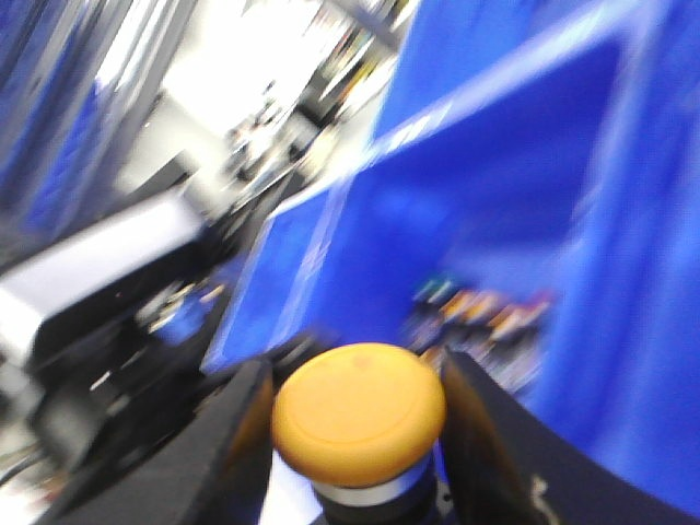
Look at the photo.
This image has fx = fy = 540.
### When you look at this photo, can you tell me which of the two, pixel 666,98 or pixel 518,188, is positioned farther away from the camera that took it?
pixel 518,188

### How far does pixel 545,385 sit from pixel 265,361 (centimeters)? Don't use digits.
seventeen centimetres

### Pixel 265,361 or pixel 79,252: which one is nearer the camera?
pixel 265,361

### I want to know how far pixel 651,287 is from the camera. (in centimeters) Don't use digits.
twenty-five centimetres

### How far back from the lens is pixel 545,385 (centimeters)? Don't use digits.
twenty-four centimetres

